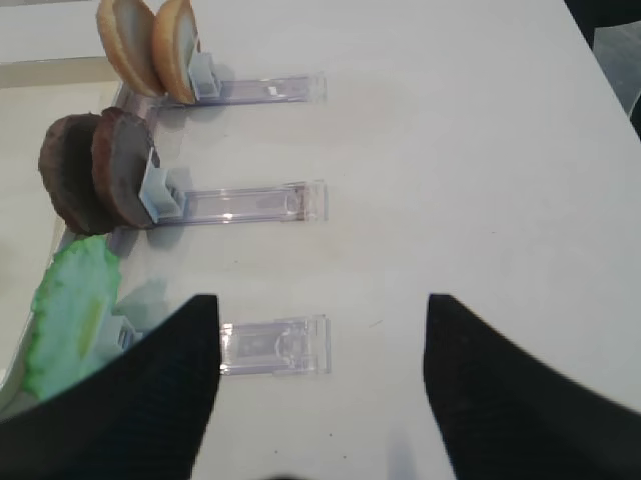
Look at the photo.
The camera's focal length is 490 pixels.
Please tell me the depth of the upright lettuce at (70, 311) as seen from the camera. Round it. 0.27 m.
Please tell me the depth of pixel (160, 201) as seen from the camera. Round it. 0.39 m.
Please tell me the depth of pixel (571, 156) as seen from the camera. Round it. 0.42 m.
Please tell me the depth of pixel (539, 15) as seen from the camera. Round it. 0.55 m.
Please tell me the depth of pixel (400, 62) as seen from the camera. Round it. 0.51 m.
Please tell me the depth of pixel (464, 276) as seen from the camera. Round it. 0.36 m.
